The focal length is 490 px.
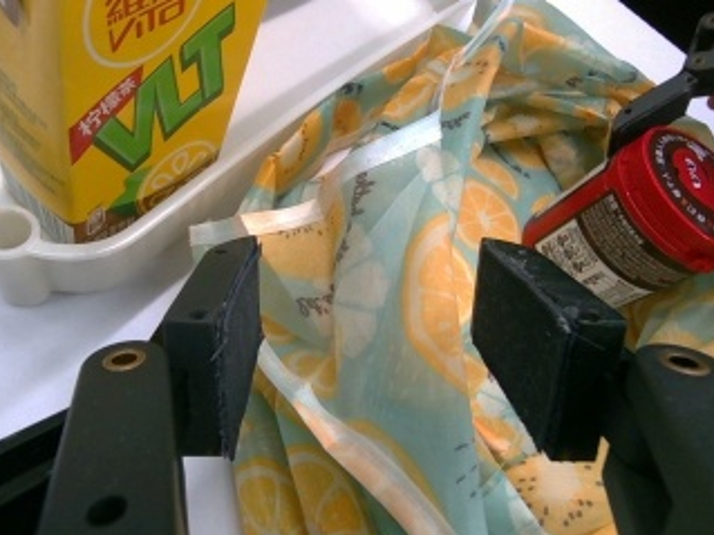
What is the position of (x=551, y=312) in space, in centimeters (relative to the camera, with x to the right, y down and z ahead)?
(3.0, 0.7, 7.8)

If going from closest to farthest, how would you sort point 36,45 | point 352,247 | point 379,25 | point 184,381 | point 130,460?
point 130,460, point 184,381, point 36,45, point 352,247, point 379,25

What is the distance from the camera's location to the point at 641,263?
21.5 cm

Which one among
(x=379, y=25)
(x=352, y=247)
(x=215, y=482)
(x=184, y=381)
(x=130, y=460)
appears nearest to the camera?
(x=130, y=460)

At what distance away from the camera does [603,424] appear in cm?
7.8

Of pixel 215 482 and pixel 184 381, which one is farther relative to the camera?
pixel 215 482

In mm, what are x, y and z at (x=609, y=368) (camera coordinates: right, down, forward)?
(38, 15, 75)

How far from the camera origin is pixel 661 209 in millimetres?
202

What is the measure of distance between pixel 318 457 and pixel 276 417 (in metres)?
0.02

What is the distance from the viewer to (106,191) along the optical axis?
14.4cm

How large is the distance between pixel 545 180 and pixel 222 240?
22.2 cm

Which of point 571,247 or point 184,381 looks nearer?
point 184,381

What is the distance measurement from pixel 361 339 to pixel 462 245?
140 millimetres

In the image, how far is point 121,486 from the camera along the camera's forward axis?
1.91 inches

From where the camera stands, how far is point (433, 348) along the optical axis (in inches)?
4.43

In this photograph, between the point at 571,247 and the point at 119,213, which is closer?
the point at 119,213

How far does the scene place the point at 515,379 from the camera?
0.09 meters

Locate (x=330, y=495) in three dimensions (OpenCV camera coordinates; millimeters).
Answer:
(-8, 65, 137)

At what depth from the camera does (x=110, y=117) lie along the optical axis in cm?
12.1

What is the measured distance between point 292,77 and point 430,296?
0.581 feet

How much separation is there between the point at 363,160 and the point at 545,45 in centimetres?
17.0

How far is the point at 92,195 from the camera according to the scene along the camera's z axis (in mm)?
139

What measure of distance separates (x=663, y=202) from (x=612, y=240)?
0.083ft
